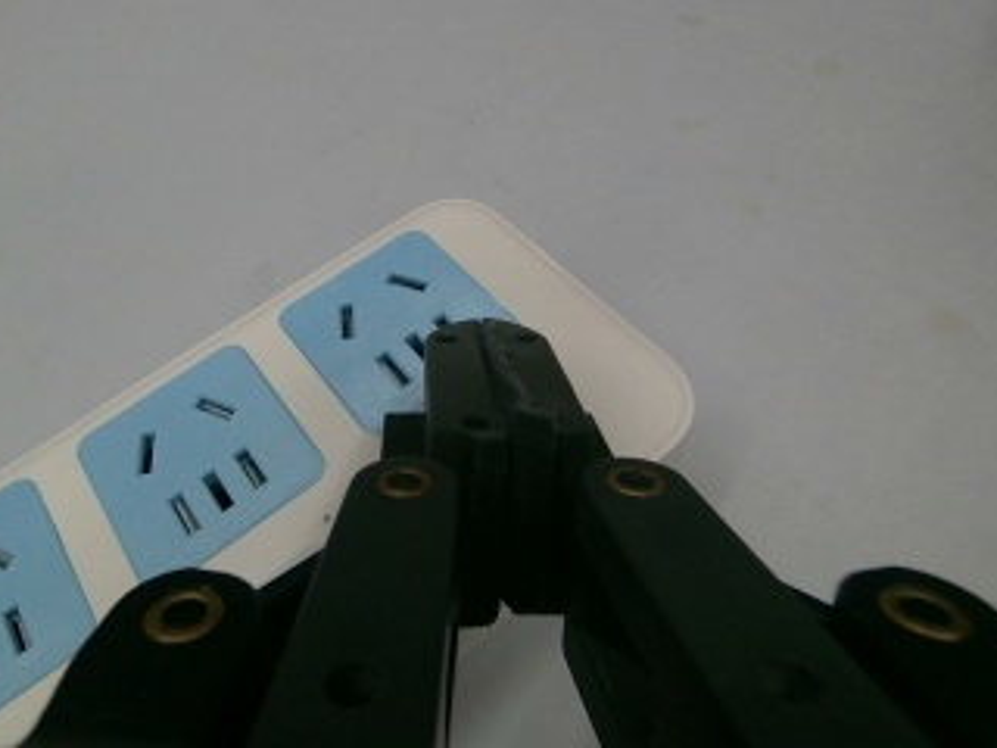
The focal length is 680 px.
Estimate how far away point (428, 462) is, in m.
0.076
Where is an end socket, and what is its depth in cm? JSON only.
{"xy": [387, 313], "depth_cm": 12.7}
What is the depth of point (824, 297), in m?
0.150
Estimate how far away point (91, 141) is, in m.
0.205
